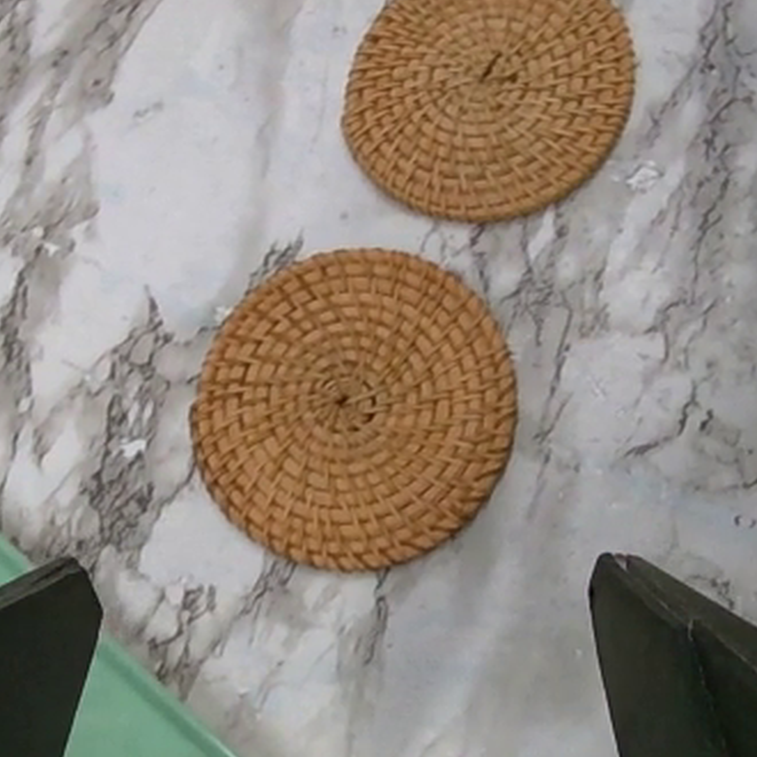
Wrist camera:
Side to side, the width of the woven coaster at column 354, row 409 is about 11 cm.
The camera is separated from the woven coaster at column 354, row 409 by 29 cm.
